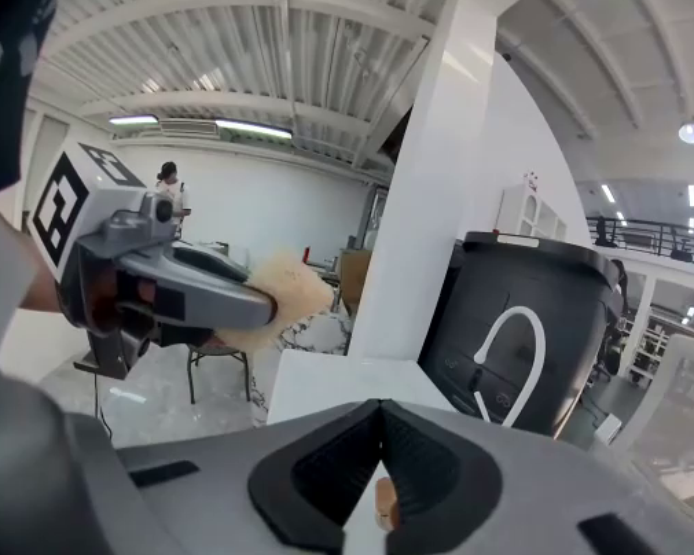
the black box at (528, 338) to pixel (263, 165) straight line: 5.036 m
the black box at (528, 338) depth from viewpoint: 0.429 m
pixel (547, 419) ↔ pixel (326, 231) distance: 4.393 m
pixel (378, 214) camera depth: 2.508 m
